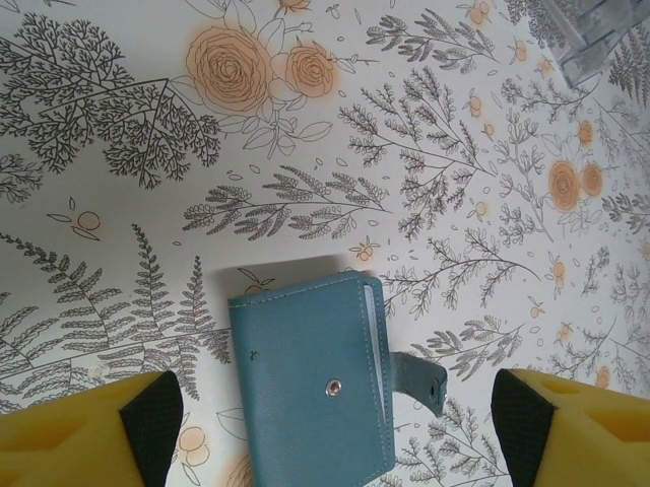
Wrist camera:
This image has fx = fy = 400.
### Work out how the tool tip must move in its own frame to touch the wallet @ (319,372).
0.2 in left / 2.3 in down / 2.6 in forward.

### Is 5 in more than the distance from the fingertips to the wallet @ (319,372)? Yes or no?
Yes.

